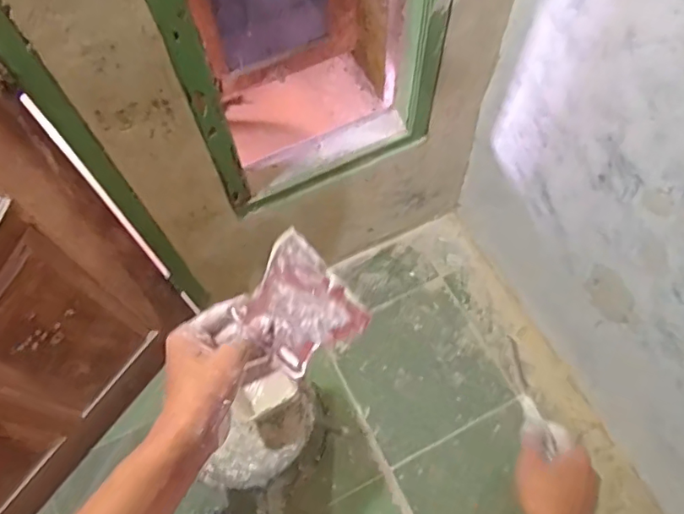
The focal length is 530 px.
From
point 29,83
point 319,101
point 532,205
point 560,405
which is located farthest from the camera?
point 319,101

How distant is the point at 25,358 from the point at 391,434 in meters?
0.92

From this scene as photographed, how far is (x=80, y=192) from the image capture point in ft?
2.85

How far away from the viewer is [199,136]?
91.1 centimetres

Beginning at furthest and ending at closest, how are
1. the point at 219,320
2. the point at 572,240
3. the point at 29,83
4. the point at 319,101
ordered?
the point at 319,101, the point at 572,240, the point at 29,83, the point at 219,320

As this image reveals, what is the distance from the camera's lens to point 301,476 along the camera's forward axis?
1279 mm

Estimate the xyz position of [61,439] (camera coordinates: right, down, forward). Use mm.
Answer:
(-666, 432, 1268)

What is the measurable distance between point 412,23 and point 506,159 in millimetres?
450

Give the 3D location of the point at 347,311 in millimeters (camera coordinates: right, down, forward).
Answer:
(5, 55, 535)

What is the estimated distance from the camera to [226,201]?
111.4 centimetres

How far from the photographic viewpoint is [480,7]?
38.92 inches

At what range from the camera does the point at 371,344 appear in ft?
5.03

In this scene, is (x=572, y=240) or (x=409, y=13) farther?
(x=572, y=240)

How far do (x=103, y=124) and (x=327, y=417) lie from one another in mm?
917

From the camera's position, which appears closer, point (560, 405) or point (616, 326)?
point (616, 326)

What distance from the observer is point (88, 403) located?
128.6cm

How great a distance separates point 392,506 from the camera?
53.35 inches

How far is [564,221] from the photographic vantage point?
3.787ft

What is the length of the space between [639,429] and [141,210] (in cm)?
128.1

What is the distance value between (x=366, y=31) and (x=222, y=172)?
93.2 cm

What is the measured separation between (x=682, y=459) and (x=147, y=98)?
1349mm

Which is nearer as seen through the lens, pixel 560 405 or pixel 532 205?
pixel 532 205

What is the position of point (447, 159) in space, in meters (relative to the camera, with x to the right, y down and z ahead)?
(0.274, -0.254, 1.393)
